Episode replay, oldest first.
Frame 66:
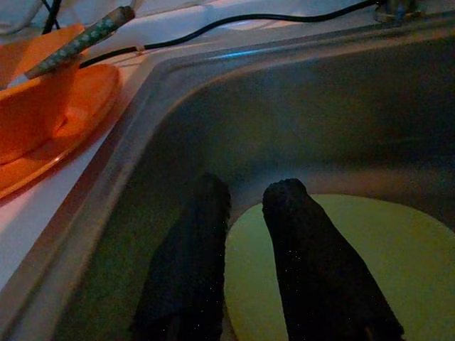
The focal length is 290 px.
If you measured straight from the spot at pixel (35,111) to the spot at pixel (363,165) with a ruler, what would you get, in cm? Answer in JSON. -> {"answer_cm": 31.8}
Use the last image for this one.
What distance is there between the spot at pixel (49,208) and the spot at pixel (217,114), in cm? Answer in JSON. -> {"answer_cm": 16.2}
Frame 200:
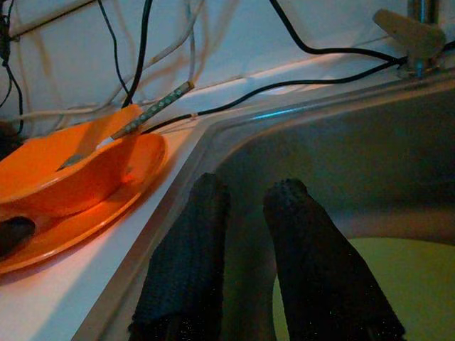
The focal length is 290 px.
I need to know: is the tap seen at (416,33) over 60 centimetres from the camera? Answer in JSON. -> {"answer": false}
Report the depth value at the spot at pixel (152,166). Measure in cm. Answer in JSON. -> {"answer_cm": 28.8}
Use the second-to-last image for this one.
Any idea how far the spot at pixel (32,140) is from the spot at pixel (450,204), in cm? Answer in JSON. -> {"answer_cm": 38.8}
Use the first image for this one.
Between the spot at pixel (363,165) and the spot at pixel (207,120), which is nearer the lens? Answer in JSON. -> {"answer": "spot at pixel (207,120)"}
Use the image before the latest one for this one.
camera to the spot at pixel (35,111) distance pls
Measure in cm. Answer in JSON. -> {"answer_cm": 19.5}
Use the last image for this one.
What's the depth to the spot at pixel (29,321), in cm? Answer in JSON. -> {"answer_cm": 16.8}
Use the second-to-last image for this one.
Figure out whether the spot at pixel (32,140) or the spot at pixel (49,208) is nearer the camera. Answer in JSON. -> {"answer": "spot at pixel (49,208)"}
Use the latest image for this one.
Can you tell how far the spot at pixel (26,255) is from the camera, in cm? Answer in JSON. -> {"answer_cm": 21.9}
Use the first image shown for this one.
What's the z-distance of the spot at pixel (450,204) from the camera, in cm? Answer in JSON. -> {"answer_cm": 28.8}
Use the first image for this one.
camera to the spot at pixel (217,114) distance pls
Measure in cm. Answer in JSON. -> {"answer_cm": 27.4}
